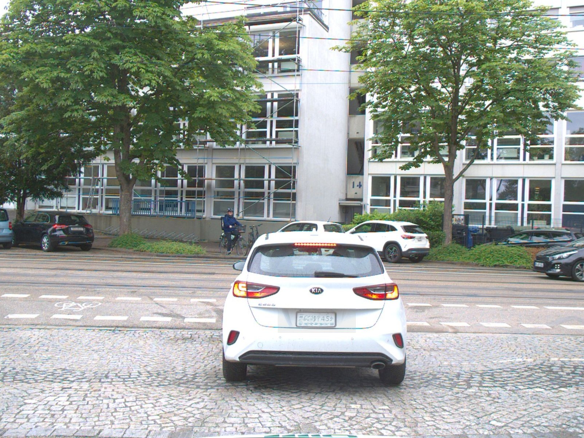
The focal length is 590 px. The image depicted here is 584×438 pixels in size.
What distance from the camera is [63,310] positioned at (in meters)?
9.90

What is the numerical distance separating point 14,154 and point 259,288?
24.1 meters

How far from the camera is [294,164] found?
31420mm

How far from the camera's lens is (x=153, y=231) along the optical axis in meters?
32.4

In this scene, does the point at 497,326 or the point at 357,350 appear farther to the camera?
the point at 497,326

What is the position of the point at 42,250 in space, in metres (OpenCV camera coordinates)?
(-9.46, 1.12, 22.16)

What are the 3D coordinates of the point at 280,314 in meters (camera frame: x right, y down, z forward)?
(-0.10, 0.82, 5.30)

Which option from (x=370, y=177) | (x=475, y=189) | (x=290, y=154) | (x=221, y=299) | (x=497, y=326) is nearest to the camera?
(x=497, y=326)

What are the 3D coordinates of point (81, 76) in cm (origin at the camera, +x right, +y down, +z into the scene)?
(-732, -473, 2037)

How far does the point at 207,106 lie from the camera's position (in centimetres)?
2559

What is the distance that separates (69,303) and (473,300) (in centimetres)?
793

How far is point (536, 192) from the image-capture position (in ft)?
141

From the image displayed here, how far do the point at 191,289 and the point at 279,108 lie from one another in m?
25.0

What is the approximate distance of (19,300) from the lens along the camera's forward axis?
10.5 m

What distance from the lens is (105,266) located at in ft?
54.4

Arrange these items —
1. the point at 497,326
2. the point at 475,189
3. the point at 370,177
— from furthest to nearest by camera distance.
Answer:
the point at 475,189 > the point at 370,177 > the point at 497,326

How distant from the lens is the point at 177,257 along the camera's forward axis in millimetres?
21133

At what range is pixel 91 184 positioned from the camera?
37.6 m

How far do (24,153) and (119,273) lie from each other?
47.4ft

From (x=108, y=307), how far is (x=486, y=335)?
628 cm

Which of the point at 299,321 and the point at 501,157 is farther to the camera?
the point at 501,157

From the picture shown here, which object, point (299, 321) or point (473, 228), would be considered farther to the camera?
point (473, 228)

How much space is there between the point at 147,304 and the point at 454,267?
13.8 m
